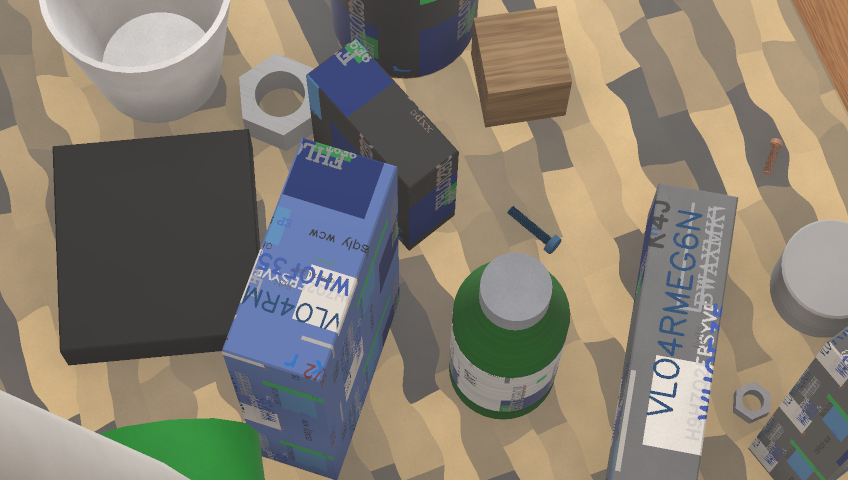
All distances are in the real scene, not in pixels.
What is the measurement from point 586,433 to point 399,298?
111mm

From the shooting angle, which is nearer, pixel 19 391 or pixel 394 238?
pixel 394 238

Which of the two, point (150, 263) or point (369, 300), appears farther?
point (150, 263)

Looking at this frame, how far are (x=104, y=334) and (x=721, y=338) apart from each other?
293 millimetres

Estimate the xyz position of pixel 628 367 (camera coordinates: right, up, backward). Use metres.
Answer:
(0.093, -0.058, -0.848)

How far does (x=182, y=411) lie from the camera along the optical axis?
87.8cm

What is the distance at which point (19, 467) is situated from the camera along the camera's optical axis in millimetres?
559

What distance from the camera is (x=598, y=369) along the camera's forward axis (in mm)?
887

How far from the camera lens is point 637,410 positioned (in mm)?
835

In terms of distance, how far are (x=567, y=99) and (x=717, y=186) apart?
3.39 inches

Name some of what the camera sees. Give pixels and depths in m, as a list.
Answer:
- box (317, 307): 0.713 m

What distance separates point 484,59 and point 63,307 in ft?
0.76

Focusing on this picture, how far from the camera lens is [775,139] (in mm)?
921

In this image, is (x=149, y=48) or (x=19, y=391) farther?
(x=149, y=48)

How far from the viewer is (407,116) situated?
0.84 m

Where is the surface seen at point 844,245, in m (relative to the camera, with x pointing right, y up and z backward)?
(0.198, -0.003, -0.874)

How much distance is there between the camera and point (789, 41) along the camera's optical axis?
3.102 feet

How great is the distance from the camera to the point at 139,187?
0.89 meters
